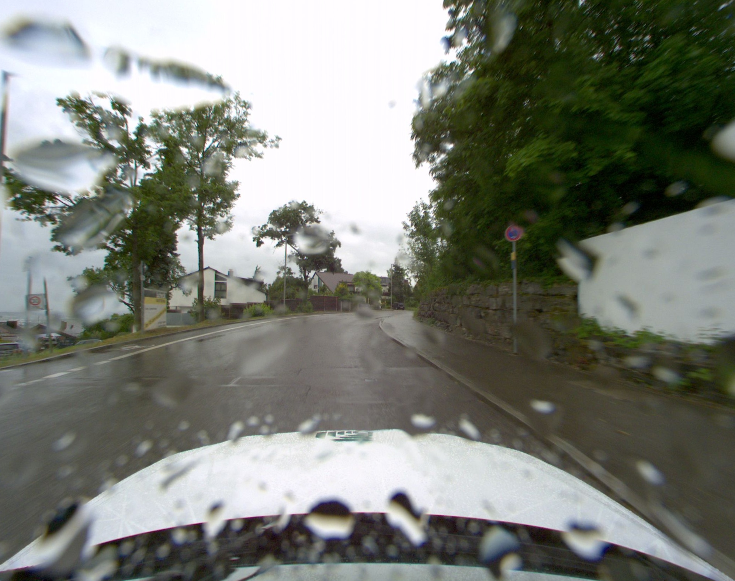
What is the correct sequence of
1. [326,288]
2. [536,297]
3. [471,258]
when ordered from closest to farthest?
[536,297]
[471,258]
[326,288]

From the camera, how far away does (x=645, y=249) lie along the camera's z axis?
751cm

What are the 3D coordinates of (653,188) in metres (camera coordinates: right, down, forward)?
(8.55, -3.03, 11.56)

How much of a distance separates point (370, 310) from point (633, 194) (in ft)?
147

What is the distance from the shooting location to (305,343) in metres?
12.0

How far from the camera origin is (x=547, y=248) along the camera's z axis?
35.2 feet

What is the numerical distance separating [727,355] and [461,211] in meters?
10.00

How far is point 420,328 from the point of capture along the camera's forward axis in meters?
16.4

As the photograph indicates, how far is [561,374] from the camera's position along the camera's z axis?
6.61 m

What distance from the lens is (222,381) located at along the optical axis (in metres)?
6.44

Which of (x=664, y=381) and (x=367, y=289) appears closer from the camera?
(x=664, y=381)

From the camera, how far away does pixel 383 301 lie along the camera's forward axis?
63351 millimetres

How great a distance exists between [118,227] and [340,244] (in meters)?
29.5

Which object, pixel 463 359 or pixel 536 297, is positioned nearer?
pixel 463 359

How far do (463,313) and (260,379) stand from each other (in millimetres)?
9790

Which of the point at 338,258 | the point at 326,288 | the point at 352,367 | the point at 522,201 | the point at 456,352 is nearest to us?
the point at 352,367

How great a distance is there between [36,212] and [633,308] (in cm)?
2102

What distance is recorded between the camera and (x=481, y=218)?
11.1 metres

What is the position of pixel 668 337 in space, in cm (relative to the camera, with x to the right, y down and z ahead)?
(517, 82, 662)

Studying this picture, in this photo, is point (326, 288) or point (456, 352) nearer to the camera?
point (456, 352)

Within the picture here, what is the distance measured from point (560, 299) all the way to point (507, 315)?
1.57m

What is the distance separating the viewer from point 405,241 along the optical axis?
3385 cm

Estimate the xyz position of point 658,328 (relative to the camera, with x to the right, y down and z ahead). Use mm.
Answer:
(5429, 707, 7182)
